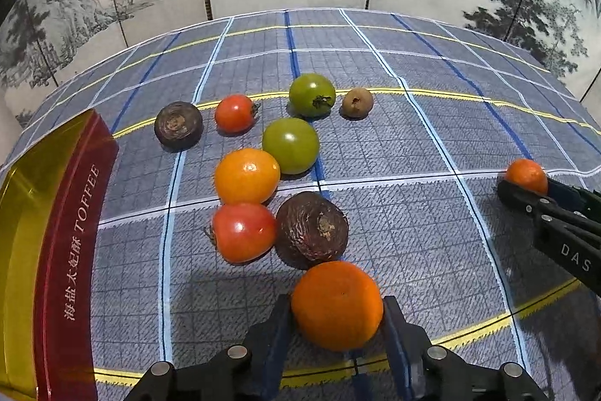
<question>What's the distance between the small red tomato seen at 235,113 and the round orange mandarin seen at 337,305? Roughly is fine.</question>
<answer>It's about 15 centimeters.</answer>
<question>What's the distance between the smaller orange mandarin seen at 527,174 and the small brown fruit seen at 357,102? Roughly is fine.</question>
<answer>It's about 14 centimeters.</answer>
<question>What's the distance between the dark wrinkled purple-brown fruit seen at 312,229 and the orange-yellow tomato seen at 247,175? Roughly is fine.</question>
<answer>It's about 5 centimeters.</answer>
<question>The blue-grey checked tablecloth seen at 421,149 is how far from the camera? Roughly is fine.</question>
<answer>Around 19 centimeters.</answer>
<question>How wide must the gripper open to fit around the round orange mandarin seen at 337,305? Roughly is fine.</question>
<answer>Something like 4 centimeters.</answer>
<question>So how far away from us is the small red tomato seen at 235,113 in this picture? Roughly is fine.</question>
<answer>Around 17 centimeters.</answer>
